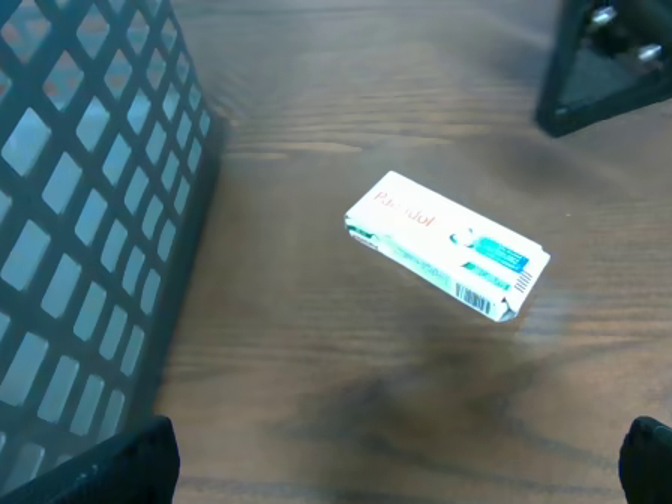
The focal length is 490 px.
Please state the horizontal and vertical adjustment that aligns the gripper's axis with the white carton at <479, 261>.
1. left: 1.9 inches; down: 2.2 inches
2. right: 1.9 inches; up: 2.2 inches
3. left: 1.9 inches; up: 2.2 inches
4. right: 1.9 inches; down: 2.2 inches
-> 4. right: 1.9 inches; down: 2.2 inches
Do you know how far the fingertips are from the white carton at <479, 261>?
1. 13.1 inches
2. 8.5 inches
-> 2. 8.5 inches
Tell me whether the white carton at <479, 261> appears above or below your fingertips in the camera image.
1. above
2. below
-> 1. above
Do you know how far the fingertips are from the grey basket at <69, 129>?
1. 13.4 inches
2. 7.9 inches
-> 2. 7.9 inches
